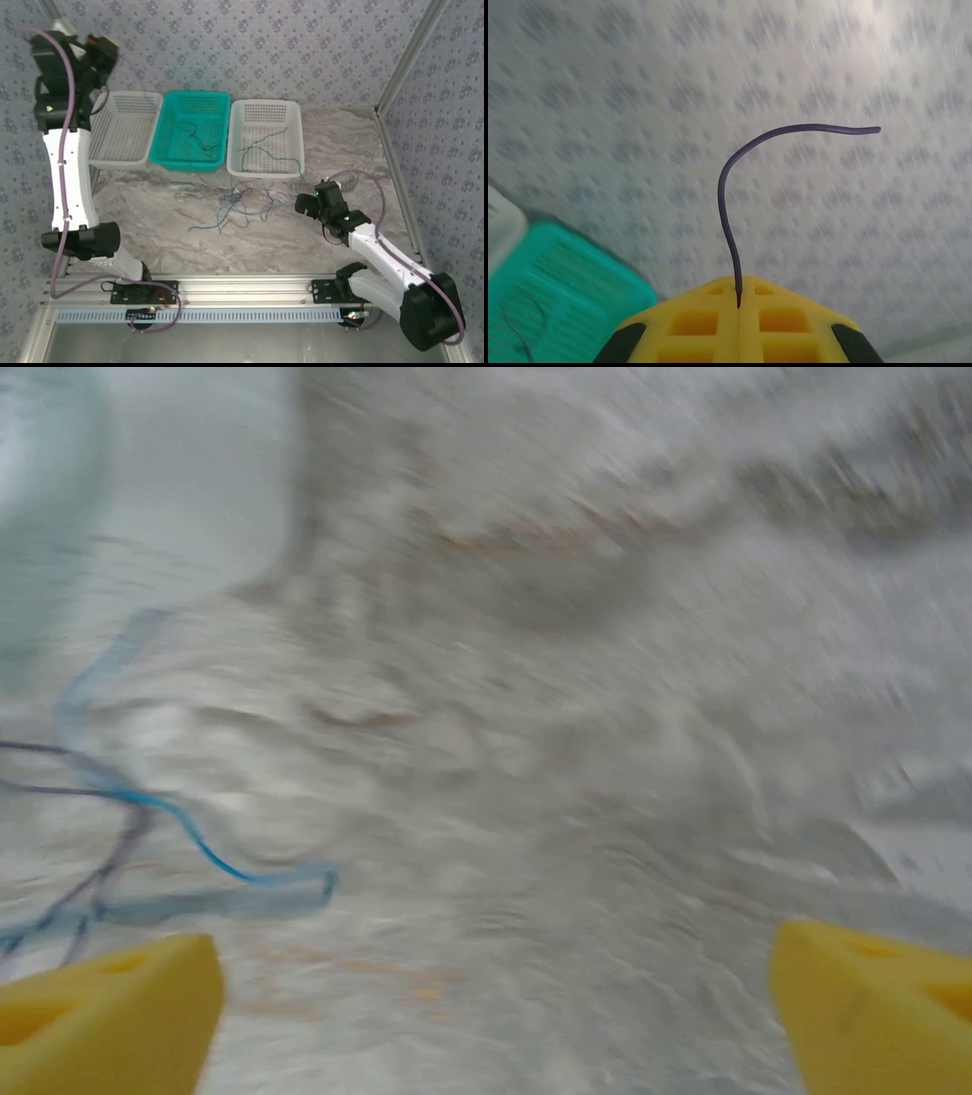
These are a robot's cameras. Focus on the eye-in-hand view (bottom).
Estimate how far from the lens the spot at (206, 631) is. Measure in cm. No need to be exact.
21 centimetres
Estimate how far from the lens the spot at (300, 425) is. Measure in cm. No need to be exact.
22 centimetres
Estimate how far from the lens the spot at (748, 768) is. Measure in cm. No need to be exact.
16 centimetres
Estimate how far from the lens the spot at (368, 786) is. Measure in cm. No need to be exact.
18 centimetres
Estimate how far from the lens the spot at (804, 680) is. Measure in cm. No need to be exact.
16 centimetres
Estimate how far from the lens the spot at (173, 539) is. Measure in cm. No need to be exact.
18 centimetres
